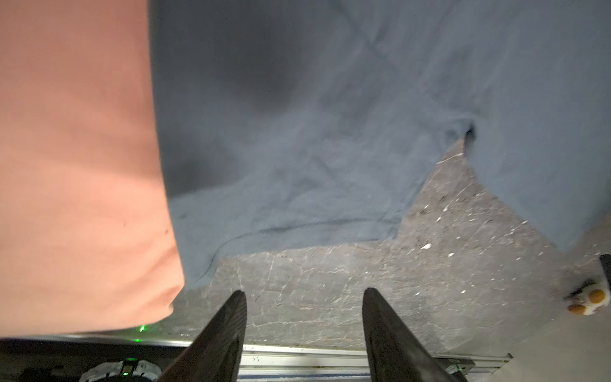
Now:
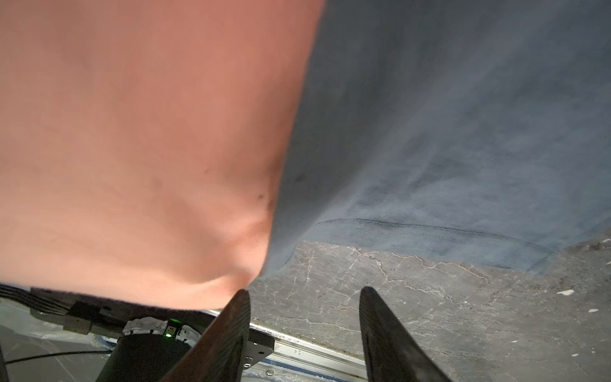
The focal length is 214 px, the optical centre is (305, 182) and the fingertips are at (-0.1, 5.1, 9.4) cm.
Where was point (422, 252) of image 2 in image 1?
[315, 243]
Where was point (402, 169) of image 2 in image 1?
[275, 192]
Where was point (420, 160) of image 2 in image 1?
[284, 184]
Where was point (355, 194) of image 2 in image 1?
[248, 214]
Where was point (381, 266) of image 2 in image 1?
[293, 261]
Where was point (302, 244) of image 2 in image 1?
[227, 260]
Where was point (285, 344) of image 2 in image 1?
[244, 355]
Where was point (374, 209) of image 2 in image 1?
[268, 221]
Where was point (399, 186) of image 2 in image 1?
[278, 202]
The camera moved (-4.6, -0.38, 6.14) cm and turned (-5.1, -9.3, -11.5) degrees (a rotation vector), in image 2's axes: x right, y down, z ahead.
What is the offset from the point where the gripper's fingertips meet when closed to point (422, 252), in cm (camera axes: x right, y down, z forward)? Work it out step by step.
Same point in image 1: (315, 243)
Lens distortion: small
Without the rotation = (315, 243) rotated by (5.1, 9.3, 11.5) degrees = (339, 228)
Parallax in x = 339 − 422 = -83 px
Pixels from centre = 339 − 305 = 34 px
Depth = (focal length × move right − pixels from centre × move ahead) ÷ parallax = (214 × (-4.6) − 34 × 6.14) ÷ (-83) = (-984.4 − 208.76) ÷ (-83) = -1193.16 ÷ (-83) = 14.4 cm
Right of the camera ≈ 8.0 cm
Down from the camera ≈ 4.4 cm
Offset = (right, down, depth) − fingertips = (8.0, 4.4, 14.4) − (-0.1, 5.1, 9.4) = (8.1, -0.7, 5.0) cm
Between the fingers? no
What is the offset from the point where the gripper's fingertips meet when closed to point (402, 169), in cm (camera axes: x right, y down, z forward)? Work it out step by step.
Same point in image 1: (275, 192)
Lens distortion: small
Without the rotation = (275, 192) rotated by (5.1, 9.3, 11.5) degrees = (310, 170)
Parallax in x = 310 − 402 = -92 px
Pixels from centre = 310 − 305 = 5 px
Depth = (focal length × move right − pixels from centre × move ahead) ÷ parallax = (214 × (-4.6) − 5 × 6.14) ÷ (-92) = (-984.4 − 30.7) ÷ (-92) = -1015.1 ÷ (-92) = 11.0 cm
Right of the camera = (x − centre x) × depth ÷ focal length = (402 − 305) × 11.0 ÷ 214 = 5.0 cm
Down from the camera = (y − centre y) × depth ÷ focal length = (169 − 182) × 11.0 ÷ 214 = -0.7 cm
Offset = (right, down, depth) − fingertips = (5.0, -0.7, 11.0) − (-0.1, 5.1, 9.4) = (5.1, -5.8, 1.6) cm
Between the fingers? no
